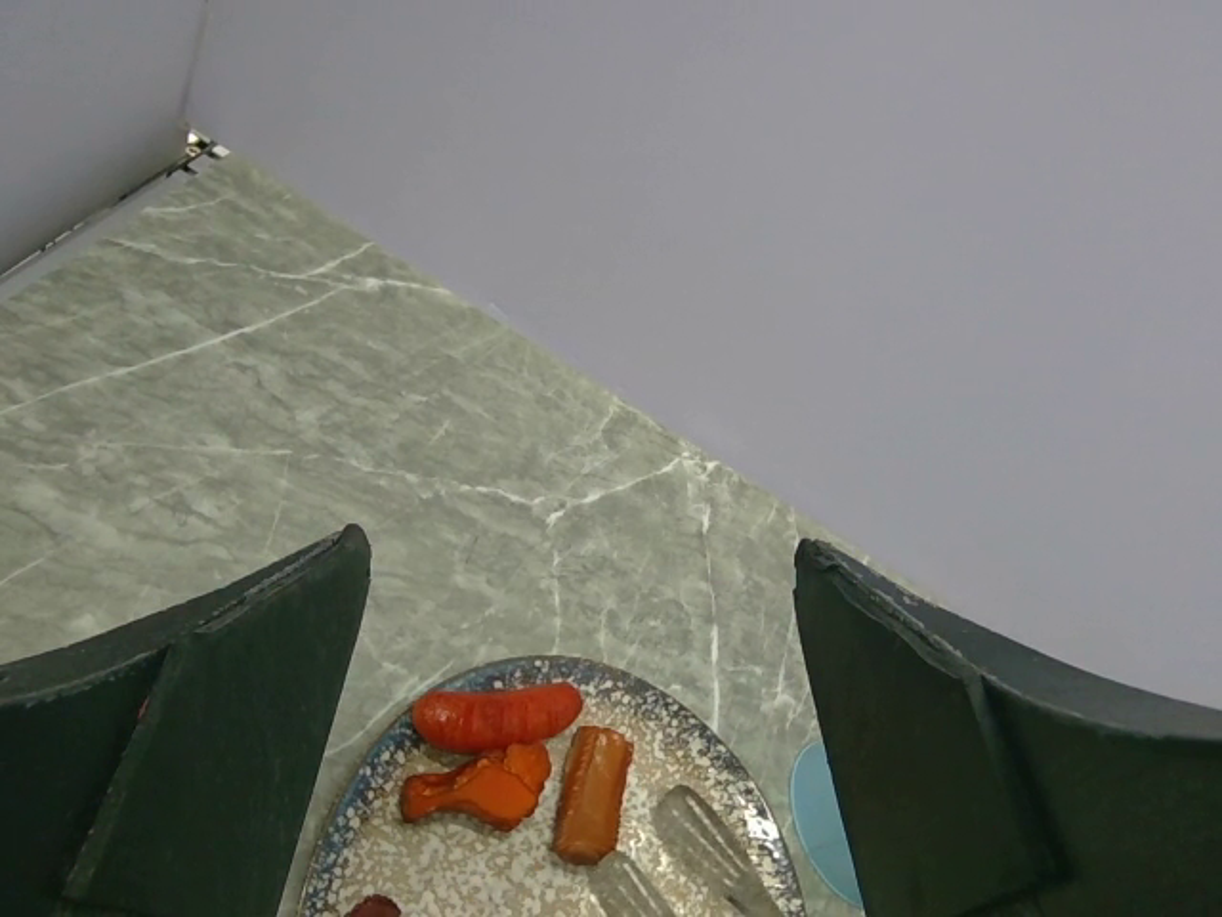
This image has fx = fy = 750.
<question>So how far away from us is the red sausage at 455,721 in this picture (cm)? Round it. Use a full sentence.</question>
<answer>In this image, the depth of the red sausage at 455,721 is roughly 35 cm.</answer>
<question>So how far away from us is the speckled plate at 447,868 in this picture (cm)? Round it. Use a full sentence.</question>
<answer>In this image, the depth of the speckled plate at 447,868 is roughly 34 cm.</answer>
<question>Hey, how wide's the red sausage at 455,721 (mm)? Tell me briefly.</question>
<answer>For the red sausage at 455,721, the width is 26 mm.</answer>
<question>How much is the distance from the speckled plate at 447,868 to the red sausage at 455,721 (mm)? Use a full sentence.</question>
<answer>The straight-line distance between the speckled plate at 447,868 and the red sausage at 455,721 is 64 mm.</answer>
